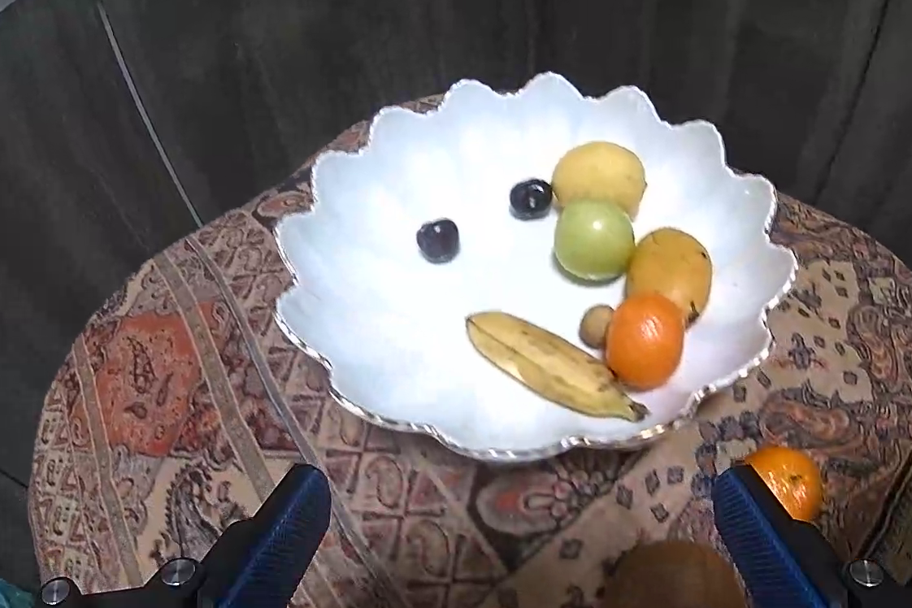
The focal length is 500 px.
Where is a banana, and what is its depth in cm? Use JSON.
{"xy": [520, 348], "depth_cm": 24.7}
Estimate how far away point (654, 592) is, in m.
0.166
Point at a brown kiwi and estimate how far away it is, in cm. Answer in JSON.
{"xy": [674, 601], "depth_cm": 16.1}
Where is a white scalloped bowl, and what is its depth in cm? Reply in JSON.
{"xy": [380, 315], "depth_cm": 27.7}
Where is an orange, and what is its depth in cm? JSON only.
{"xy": [647, 330], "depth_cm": 22.5}
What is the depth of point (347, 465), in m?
0.244
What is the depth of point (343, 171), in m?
0.298
